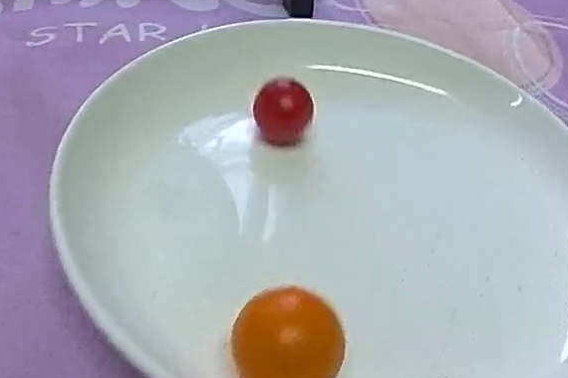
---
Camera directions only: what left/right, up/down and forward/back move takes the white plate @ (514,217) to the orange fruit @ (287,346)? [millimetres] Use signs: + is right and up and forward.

-123, -43, -83

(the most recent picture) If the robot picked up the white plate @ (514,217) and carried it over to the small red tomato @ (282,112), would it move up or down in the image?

up

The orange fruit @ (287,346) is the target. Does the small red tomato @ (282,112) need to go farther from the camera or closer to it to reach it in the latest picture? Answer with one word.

closer

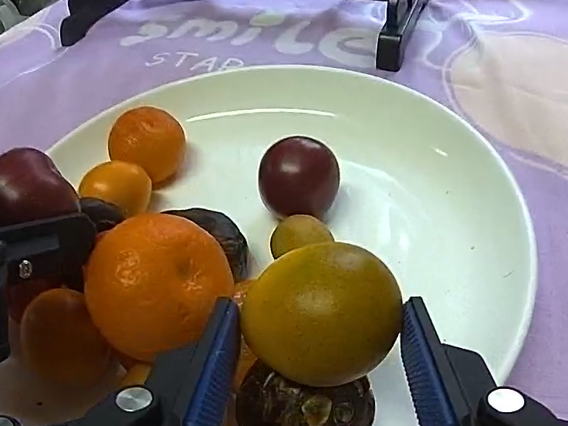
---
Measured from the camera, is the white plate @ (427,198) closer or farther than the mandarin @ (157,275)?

farther

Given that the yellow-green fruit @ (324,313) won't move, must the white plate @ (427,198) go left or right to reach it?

left

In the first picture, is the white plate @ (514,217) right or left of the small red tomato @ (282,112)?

right

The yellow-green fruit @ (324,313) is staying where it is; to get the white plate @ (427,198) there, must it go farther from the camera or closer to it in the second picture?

closer

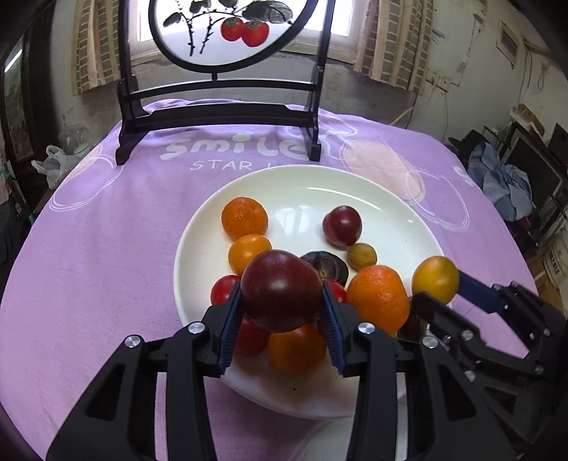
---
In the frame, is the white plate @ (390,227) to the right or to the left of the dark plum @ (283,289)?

right

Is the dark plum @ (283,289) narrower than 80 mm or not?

Yes.

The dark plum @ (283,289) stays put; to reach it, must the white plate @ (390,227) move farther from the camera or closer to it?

closer

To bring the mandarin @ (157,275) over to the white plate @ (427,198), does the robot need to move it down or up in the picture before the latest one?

up

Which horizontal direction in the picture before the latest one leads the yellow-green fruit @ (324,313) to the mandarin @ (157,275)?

left

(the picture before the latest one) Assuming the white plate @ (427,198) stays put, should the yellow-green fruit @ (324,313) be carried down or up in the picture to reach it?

up

